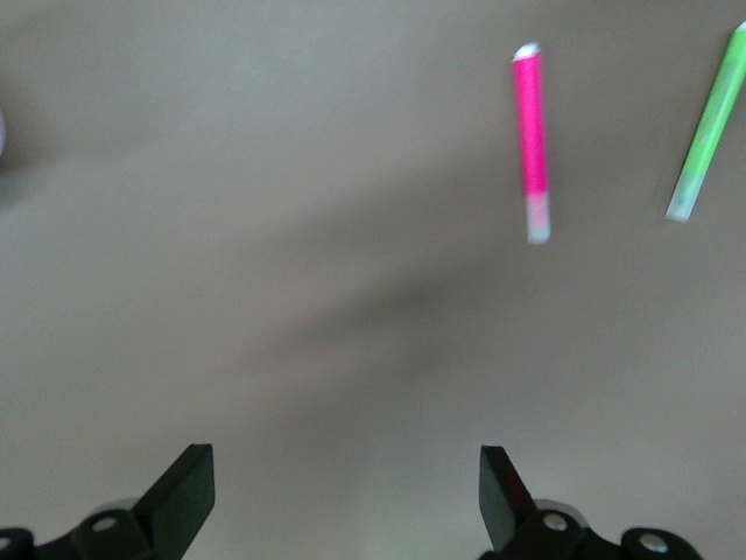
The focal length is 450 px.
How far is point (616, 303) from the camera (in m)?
0.356
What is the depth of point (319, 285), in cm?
33.8
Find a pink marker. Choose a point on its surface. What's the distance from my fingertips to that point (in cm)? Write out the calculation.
Where the fingertips would meet: pixel (348, 456), depth ≈ 16.4 cm
Pink marker: pixel (527, 61), depth ≈ 28.7 cm
Ahead = object depth - fingertip depth = 28.7 - 16.4 = 12.3 cm
Right of the fingertips ≈ 10.7 cm
Down from the fingertips ≈ -20.5 cm
Straight-line distance = √(ahead² + right² + down²) = √(12.3² + 10.7² + (-20.5)²) = 26.2 cm
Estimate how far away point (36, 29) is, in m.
0.272
